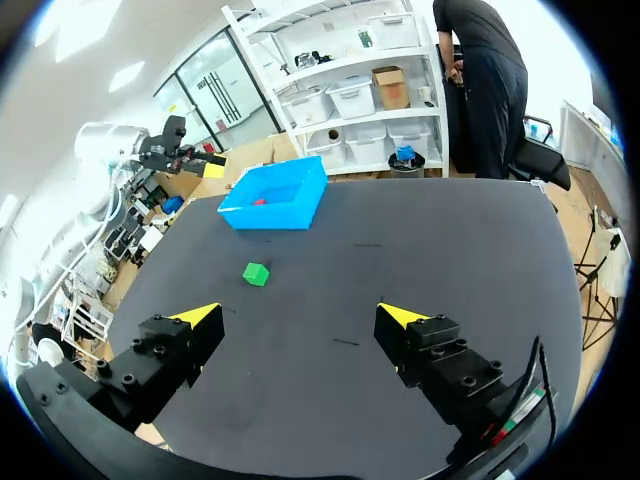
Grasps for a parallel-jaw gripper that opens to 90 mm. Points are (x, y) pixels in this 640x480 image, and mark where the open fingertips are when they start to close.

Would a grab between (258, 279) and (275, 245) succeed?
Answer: No

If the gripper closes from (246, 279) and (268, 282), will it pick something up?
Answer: Yes

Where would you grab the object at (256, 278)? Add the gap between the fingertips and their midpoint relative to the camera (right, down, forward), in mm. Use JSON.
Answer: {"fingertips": [[248, 296], [267, 259]], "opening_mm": 79, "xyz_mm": [-91, 79, 370]}

